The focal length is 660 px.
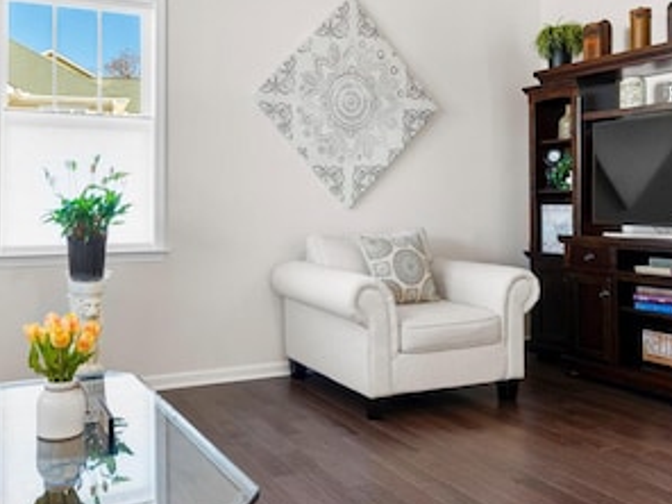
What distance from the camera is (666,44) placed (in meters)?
3.87

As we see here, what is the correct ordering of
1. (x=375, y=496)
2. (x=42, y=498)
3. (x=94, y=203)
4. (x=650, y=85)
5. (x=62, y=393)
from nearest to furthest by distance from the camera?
(x=42, y=498) → (x=62, y=393) → (x=375, y=496) → (x=94, y=203) → (x=650, y=85)

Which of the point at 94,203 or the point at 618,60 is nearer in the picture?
the point at 94,203

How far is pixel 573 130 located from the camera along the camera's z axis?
14.4 feet

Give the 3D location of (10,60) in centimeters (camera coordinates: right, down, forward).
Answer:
(-173, -102, 324)

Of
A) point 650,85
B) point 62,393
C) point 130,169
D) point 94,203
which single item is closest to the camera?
point 62,393

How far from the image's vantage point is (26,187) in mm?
3335

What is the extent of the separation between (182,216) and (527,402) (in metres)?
2.11

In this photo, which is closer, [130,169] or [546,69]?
[130,169]

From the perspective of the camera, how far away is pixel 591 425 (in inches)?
135

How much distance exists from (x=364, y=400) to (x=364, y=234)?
3.32ft

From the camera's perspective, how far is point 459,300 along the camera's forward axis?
3.94 m

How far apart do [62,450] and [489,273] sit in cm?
260

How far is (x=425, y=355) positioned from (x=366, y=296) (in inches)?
17.7

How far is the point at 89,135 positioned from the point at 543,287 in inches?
119

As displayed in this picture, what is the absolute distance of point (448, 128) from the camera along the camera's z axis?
4647 mm

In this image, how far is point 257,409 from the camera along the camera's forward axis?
11.2 feet

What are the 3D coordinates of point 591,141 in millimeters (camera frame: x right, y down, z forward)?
(1526, -691, 4317)

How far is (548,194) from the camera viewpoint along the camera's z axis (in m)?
4.67

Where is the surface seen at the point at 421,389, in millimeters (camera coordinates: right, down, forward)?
(395, 671, 3445)

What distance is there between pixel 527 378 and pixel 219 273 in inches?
77.3

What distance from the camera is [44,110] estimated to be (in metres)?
3.35

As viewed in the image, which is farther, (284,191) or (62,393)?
(284,191)
